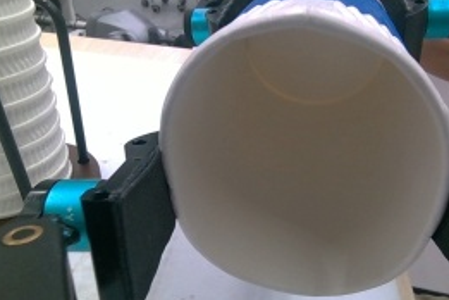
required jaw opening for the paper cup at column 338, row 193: 6.7cm
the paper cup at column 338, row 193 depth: 11.5cm
